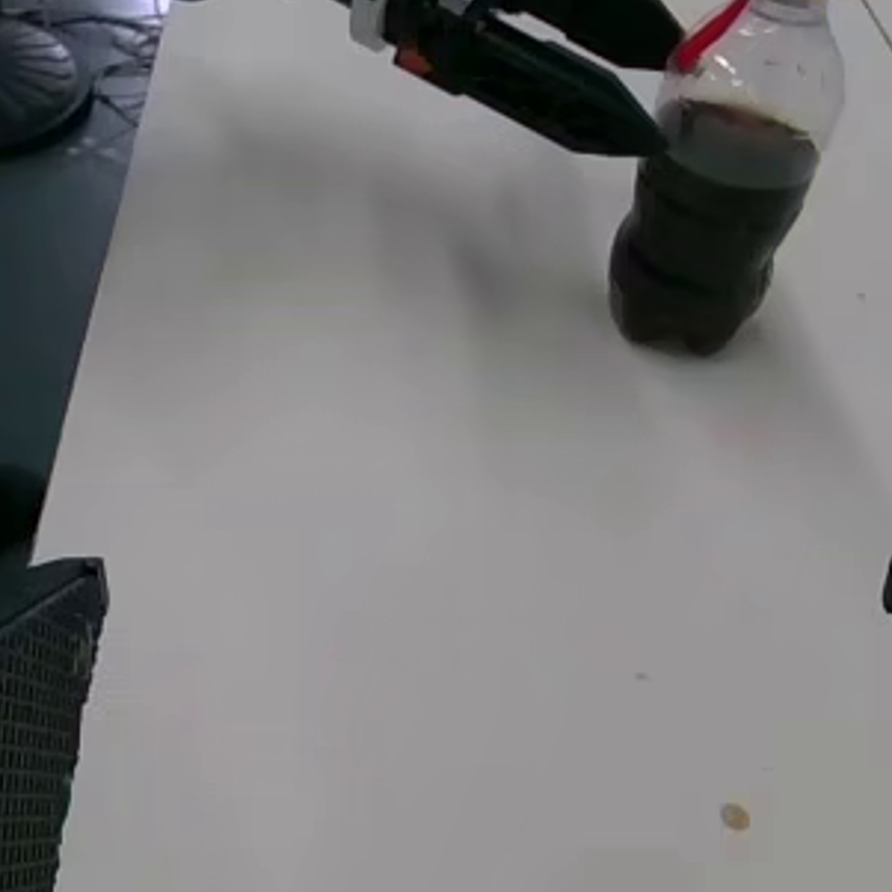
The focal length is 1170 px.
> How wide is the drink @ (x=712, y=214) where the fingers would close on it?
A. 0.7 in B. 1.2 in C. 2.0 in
C
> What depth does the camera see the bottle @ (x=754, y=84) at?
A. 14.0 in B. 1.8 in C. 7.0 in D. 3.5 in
A
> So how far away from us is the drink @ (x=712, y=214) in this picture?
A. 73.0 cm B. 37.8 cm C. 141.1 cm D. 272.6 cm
B
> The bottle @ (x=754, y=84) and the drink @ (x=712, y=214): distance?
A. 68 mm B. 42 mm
B
